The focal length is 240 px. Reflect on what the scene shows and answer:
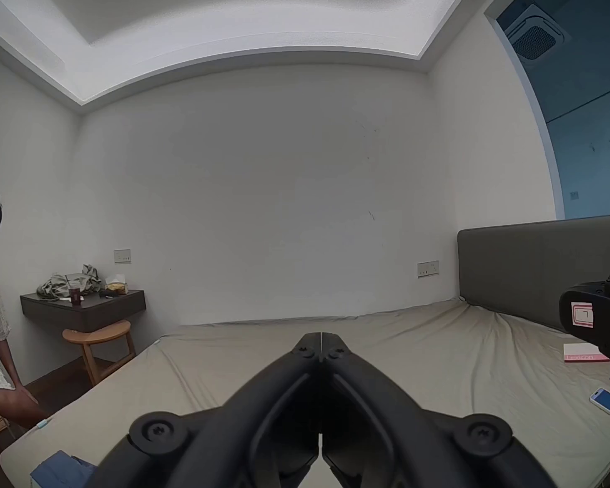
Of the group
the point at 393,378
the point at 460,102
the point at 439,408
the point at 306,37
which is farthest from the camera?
the point at 306,37

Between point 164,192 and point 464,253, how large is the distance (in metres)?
2.127

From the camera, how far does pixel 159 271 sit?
1.456m

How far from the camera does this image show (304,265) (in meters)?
1.483

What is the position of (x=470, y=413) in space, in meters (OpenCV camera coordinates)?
(0.440, 0.476, 0.431)

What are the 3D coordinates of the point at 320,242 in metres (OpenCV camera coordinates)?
(0.099, -0.009, 1.485)

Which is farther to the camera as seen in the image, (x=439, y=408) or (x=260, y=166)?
(x=260, y=166)

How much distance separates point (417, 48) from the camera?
1390 millimetres

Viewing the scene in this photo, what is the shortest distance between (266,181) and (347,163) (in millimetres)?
546

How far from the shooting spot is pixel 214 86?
1462mm

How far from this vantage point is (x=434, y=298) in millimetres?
1510

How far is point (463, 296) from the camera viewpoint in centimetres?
141.2

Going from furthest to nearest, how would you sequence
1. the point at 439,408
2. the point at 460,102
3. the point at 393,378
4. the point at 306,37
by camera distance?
the point at 306,37 → the point at 460,102 → the point at 393,378 → the point at 439,408

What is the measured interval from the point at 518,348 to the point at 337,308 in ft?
3.511

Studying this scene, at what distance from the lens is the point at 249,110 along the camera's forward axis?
4.823 feet

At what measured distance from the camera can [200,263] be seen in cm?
146.4

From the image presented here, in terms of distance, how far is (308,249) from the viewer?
1484mm

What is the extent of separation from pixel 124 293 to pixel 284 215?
122.3 cm

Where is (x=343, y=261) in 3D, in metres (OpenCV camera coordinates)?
(0.245, 0.111, 1.490)

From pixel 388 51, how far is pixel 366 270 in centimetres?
168.5

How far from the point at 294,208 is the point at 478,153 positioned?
1274mm
